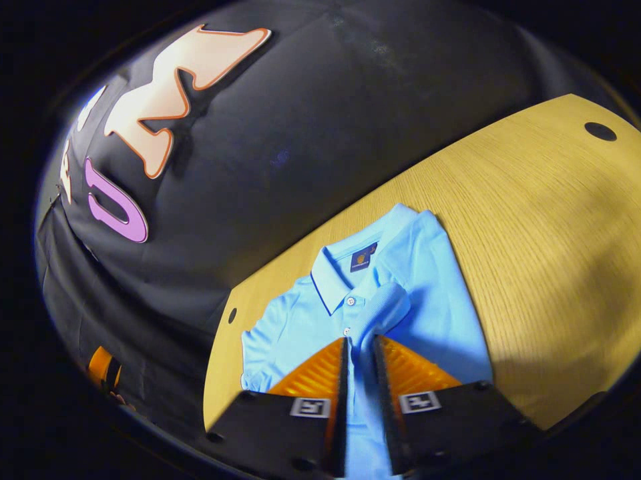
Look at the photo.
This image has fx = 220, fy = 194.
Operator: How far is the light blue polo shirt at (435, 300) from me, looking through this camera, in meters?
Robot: 0.137 m
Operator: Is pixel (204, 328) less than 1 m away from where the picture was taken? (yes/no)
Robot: Yes
